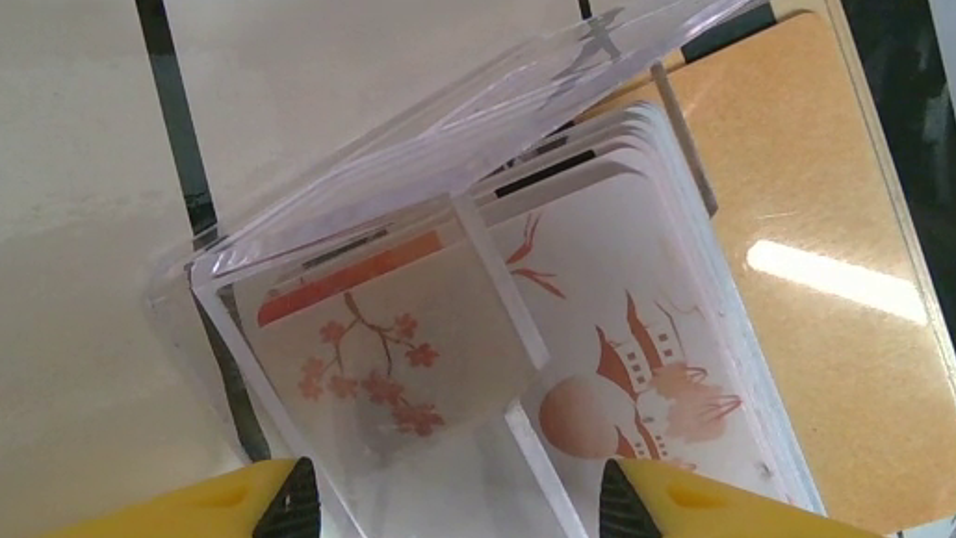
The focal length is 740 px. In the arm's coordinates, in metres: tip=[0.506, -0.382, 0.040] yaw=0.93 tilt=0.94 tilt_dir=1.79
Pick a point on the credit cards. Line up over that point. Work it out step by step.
Credit cards: at (635, 334)
Where the gripper would land: (438, 490)
Error right in the picture ≈ 0.011 m
Error up in the picture ≈ 0.020 m
Picture right, in the arm's axes = (cos(yaw), sin(yaw)) = (cos(0.93), sin(0.93)) = (0.598, 0.802)
Picture up, in the arm's axes = (-sin(yaw), cos(yaw)) = (-0.802, 0.598)
Move = error right · picture right + error up · picture up = 0.011 · (0.598, 0.802) + 0.020 · (-0.802, 0.598) = (-0.009, 0.021) m
New position = tip + move = (0.506, -0.382) + (-0.009, 0.021) = (0.497, -0.361) m
Distance to move = √((-0.009)² + 0.021²) = 0.023 m
Lined up before moving (within 0.02 m)? 0.023 ≥ 0.02, so no
